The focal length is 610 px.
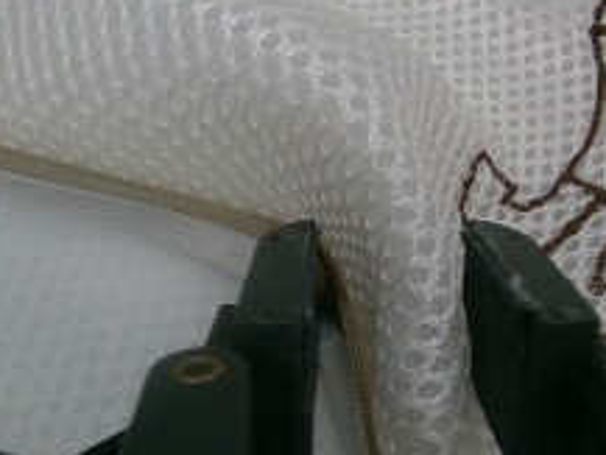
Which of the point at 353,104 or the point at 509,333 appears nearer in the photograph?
the point at 509,333

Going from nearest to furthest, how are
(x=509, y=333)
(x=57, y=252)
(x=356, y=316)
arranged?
(x=509, y=333)
(x=356, y=316)
(x=57, y=252)

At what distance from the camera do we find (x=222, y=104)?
101 mm

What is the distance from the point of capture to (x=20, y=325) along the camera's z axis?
106mm

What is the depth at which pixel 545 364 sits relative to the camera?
6.9cm

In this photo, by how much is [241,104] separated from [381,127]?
0.023 m

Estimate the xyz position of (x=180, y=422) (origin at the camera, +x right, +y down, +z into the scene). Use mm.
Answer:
(-12, 20, 62)

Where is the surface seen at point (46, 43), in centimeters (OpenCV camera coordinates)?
(-4.4, -3.2, 11.0)

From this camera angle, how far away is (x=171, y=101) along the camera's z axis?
0.105m

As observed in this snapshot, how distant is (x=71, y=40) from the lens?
115mm

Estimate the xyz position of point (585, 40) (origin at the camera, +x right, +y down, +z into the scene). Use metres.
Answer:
(0.069, -0.046, 0.144)

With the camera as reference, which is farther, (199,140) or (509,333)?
(199,140)

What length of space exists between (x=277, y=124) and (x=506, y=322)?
4.8 cm

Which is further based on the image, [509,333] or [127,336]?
[127,336]

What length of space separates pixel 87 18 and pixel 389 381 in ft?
0.277

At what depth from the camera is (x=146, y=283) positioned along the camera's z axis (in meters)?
0.116

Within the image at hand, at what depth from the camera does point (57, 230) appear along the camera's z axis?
0.401 ft

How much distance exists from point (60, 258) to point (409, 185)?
68 mm

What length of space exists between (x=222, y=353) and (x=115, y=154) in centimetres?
5.0

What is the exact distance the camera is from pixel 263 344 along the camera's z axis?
0.075m

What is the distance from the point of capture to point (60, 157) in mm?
111

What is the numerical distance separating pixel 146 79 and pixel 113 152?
0.014m

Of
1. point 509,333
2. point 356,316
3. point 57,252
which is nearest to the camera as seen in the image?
point 509,333
